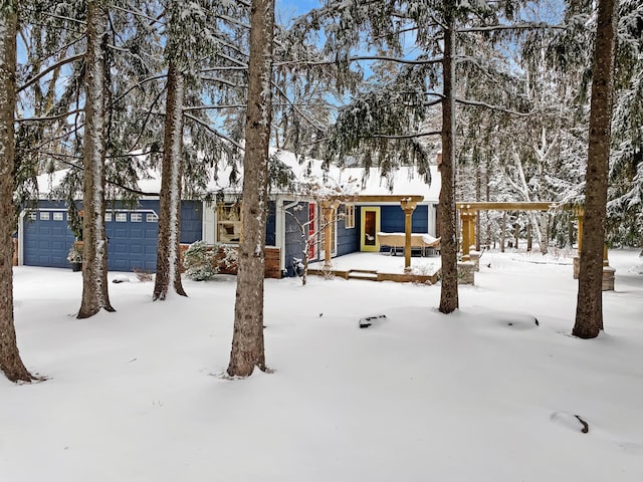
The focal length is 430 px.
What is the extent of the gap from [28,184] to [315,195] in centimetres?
644

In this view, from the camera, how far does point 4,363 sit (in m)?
4.02

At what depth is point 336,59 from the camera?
6254 millimetres

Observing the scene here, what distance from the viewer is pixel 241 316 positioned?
4375 millimetres

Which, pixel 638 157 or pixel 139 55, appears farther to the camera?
pixel 638 157

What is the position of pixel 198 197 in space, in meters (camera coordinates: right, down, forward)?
(-3.06, -1.09, 10.75)

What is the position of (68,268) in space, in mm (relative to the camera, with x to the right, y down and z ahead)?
(-8501, 929, 14555)

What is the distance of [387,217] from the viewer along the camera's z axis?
1895 cm

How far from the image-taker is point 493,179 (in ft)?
80.7

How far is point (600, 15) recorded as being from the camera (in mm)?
5688

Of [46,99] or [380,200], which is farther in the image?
[380,200]

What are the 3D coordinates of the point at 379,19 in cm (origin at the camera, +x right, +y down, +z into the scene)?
(81, -311, 608)

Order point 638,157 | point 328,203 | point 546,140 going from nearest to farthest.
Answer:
point 638,157
point 328,203
point 546,140

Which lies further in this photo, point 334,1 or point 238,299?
point 334,1

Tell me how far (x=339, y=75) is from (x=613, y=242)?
9.49 meters

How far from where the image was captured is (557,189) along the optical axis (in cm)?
2005

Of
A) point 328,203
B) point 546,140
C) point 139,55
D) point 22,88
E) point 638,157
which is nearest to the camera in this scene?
point 22,88

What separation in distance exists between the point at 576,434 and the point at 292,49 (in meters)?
6.95

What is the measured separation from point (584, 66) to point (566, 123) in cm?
112

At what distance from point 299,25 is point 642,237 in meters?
10.7

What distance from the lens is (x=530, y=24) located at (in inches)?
253

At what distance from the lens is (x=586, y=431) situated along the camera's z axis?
11.3 feet

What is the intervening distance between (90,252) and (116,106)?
302cm
